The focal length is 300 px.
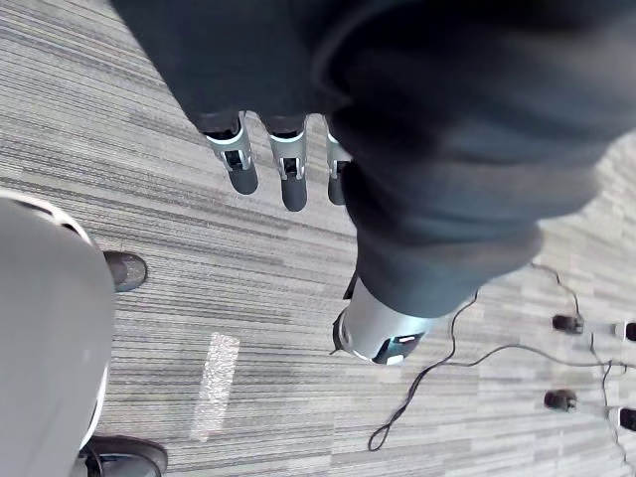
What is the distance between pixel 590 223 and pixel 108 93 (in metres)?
1.61

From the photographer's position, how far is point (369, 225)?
0.277 feet

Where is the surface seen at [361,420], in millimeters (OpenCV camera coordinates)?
(82, 407, 713)

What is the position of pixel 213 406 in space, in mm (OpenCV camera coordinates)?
(-215, 300, 572)

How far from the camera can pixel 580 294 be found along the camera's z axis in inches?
45.93

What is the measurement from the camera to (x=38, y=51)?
467 mm

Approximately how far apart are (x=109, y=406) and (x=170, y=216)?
0.33 m

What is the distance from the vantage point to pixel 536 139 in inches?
2.19

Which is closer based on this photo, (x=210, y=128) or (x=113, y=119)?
(x=210, y=128)

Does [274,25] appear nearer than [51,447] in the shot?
Yes

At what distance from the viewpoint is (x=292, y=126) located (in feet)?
0.43

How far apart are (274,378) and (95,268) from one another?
50.3cm

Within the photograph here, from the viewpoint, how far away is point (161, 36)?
67 mm

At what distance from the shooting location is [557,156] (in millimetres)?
60

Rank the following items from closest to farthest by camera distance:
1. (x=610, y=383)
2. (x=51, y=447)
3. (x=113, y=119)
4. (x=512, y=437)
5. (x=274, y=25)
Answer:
(x=274, y=25), (x=51, y=447), (x=113, y=119), (x=512, y=437), (x=610, y=383)

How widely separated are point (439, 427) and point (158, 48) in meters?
0.99

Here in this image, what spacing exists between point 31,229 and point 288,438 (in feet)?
2.08

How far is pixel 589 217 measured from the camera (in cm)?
121.5

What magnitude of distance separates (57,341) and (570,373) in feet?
4.87

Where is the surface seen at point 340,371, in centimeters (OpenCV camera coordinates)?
(3.1, 28.1, 69.0)

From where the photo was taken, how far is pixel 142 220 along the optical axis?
1.718 feet

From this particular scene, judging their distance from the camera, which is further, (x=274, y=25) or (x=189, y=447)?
(x=189, y=447)

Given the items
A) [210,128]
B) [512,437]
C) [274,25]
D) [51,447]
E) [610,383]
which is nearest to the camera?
[274,25]
